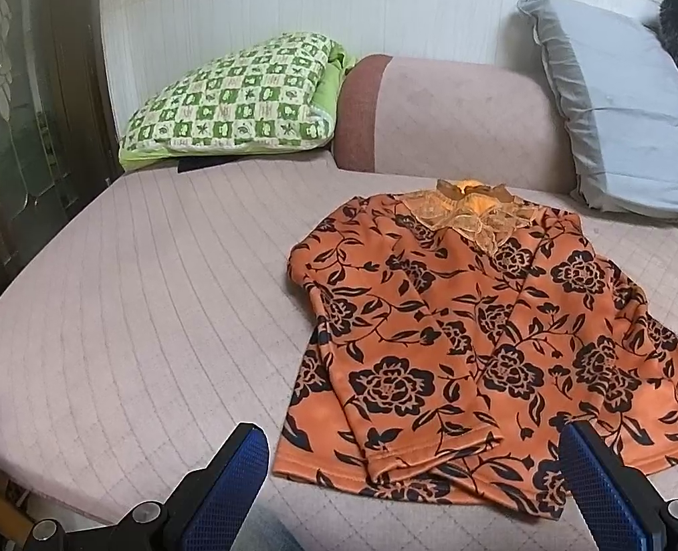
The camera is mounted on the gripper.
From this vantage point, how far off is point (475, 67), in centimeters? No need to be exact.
84 centimetres
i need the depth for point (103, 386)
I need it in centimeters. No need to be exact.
42 centimetres
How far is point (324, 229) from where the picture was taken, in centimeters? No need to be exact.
57 centimetres
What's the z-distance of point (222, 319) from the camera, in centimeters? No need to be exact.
49 centimetres
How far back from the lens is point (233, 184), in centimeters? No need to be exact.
80 centimetres
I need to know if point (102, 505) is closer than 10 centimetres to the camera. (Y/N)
N
